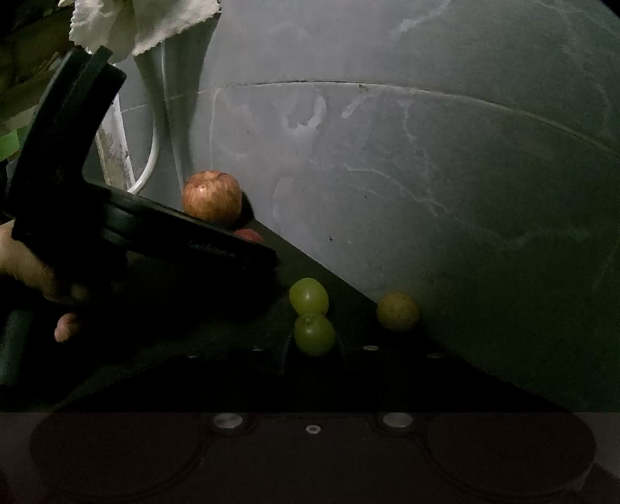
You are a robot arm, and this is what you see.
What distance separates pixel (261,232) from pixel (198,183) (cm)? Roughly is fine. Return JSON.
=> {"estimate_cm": 8}
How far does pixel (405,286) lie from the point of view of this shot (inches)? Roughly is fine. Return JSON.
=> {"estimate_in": 7}
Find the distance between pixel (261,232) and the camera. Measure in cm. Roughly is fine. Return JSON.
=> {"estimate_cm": 28}
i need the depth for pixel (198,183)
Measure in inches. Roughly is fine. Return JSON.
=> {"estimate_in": 10}
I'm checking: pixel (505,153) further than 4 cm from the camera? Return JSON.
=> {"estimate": true}
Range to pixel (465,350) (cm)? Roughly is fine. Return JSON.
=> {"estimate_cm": 15}
